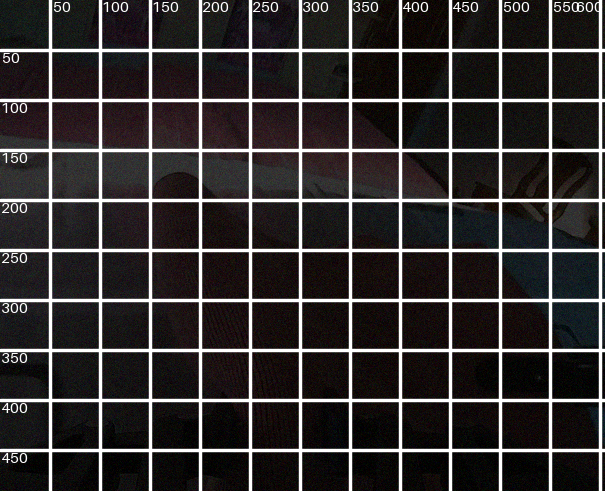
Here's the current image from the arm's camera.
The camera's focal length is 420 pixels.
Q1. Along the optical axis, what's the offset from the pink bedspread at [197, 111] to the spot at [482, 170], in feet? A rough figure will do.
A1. 6 ft

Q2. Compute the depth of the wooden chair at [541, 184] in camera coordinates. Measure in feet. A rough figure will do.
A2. 8 ft

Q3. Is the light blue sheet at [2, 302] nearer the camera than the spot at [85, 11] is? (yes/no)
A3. Yes

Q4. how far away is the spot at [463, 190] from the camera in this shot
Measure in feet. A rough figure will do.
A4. 11 ft

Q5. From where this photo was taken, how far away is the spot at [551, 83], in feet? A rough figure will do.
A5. 8 ft

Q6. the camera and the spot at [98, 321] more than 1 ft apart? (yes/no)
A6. No

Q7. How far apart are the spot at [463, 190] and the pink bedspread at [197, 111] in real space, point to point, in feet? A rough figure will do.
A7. 8 ft

